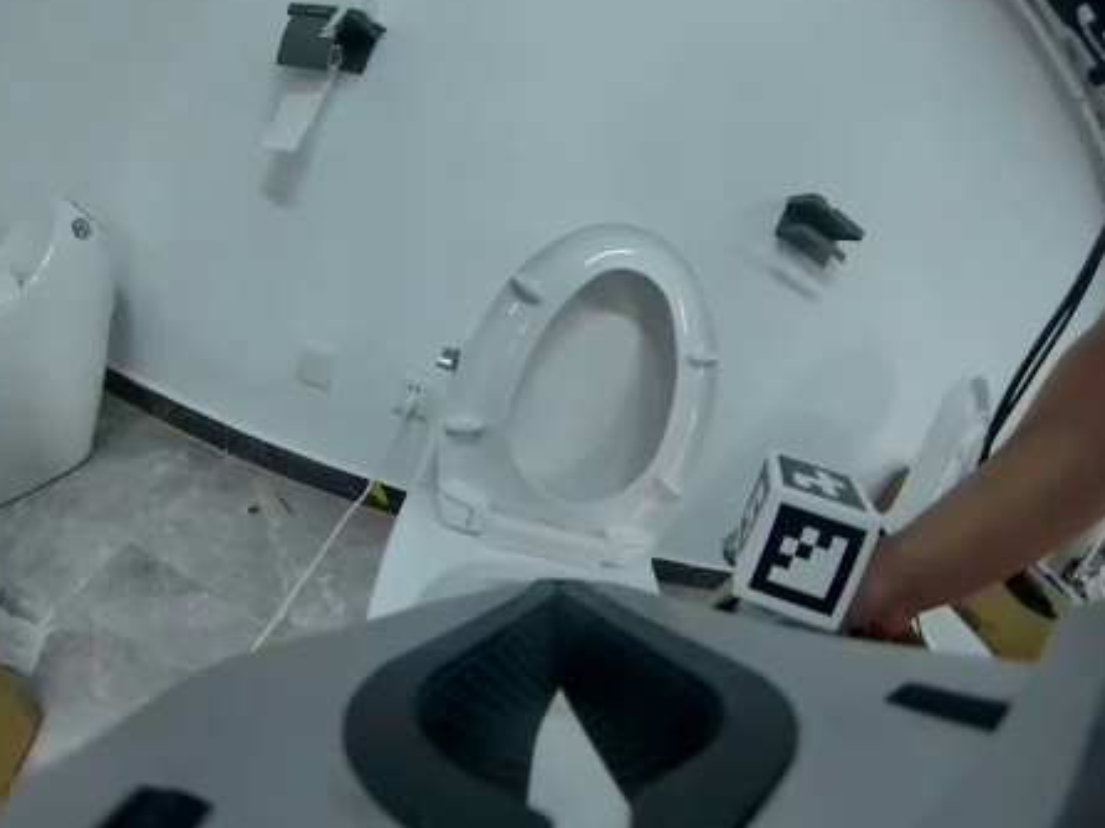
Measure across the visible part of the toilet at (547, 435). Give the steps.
True span ≈ 35.7 cm
Edges: (441, 400), (690, 484)
Span in pixels = √((690 − 441)² + (484 − 400)²) = 263 px
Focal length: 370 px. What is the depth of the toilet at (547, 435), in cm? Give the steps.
Distance from the camera = focal length × true span ÷ span in pixels = 370 × 35.7 ÷ 263 = 50.2 cm
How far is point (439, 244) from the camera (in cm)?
72.5
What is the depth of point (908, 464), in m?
1.043
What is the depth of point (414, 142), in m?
0.648
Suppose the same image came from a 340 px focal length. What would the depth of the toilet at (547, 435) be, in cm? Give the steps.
Distance from the camera = focal length × true span ÷ span in pixels = 340 × 35.7 ÷ 263 = 46.2 cm
